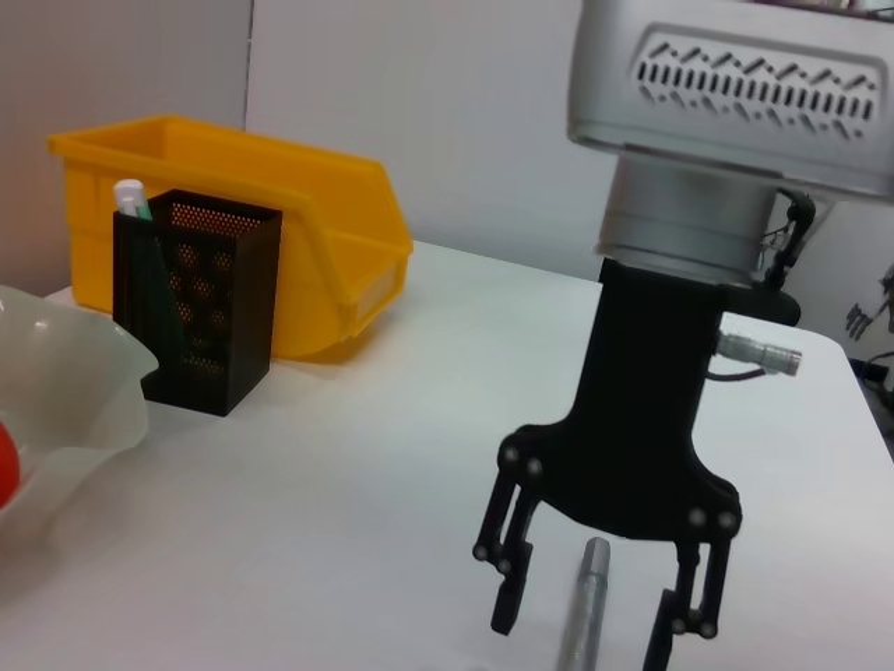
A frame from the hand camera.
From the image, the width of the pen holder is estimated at ninety-five millimetres.
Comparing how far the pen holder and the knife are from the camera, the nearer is the knife.
